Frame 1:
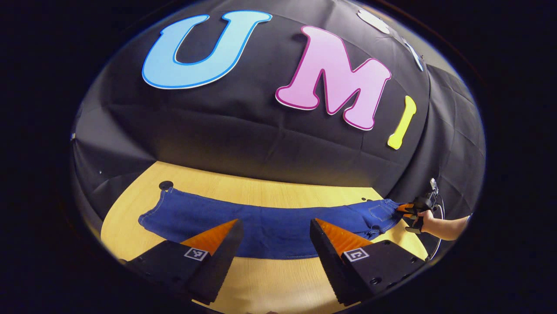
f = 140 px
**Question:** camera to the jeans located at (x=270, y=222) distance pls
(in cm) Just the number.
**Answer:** 34.3

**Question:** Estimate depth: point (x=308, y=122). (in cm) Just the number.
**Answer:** 35.6

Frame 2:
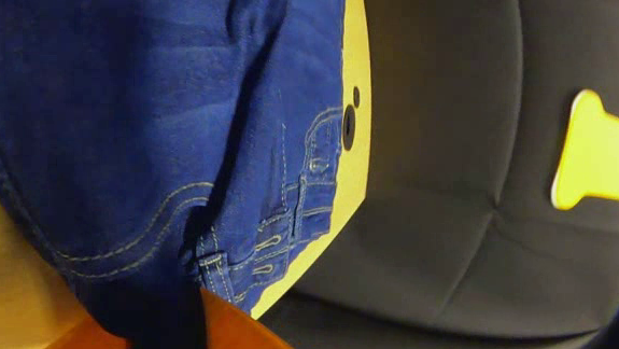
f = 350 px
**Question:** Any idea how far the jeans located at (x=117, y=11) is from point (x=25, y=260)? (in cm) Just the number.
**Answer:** 9.7

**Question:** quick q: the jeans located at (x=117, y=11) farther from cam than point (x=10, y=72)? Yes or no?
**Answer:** Yes

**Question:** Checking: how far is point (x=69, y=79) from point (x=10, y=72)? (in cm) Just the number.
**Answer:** 1.7

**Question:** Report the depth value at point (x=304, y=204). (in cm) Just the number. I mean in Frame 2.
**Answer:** 25.9

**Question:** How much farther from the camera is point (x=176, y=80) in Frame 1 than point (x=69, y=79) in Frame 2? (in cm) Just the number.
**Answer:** 14.5

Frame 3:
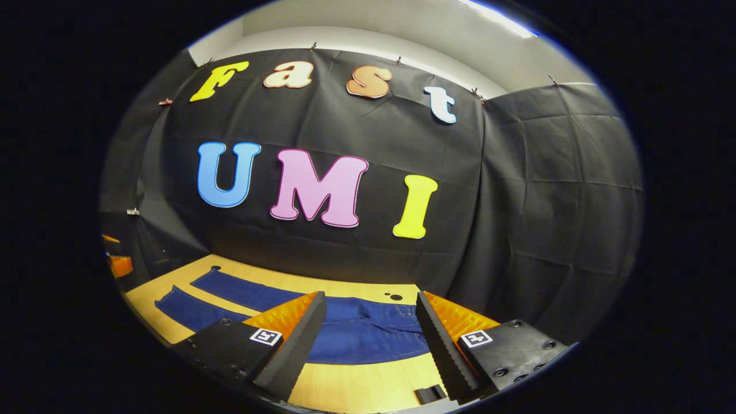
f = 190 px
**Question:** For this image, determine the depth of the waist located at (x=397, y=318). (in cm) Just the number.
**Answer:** 52.4

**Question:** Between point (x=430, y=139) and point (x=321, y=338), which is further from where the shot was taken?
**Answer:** point (x=430, y=139)

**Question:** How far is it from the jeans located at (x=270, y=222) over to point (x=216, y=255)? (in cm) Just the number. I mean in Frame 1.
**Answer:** 30.0

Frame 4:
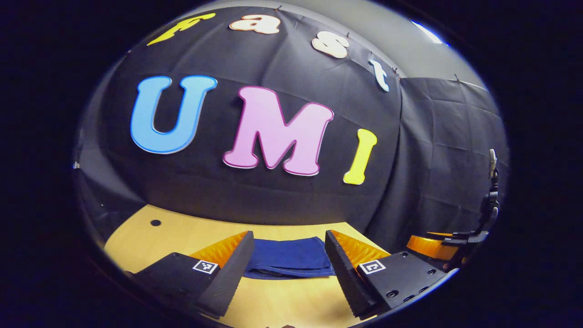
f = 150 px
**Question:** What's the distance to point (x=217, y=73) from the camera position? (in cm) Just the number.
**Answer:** 29.4

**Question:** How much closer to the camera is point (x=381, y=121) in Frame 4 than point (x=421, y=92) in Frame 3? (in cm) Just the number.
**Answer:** 16.4

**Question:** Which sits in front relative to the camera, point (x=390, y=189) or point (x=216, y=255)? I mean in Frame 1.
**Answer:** point (x=216, y=255)

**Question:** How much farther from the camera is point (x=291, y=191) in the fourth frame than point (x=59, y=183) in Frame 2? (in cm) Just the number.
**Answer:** 43.8

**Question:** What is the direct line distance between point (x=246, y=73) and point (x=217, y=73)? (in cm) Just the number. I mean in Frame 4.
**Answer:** 8.6

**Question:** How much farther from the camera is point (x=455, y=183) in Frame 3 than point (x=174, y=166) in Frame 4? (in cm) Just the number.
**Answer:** 47.7

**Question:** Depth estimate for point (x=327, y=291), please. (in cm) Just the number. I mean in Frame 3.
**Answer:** 66.3

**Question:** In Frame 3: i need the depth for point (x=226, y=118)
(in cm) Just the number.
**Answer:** 54.4

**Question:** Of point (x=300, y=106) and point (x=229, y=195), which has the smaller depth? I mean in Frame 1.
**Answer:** point (x=300, y=106)

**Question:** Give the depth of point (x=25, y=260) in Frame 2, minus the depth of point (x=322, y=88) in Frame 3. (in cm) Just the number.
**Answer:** -54.1

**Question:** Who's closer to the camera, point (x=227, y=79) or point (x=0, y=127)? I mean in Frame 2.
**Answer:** point (x=0, y=127)

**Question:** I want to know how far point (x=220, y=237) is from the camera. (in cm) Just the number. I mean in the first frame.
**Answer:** 9.6

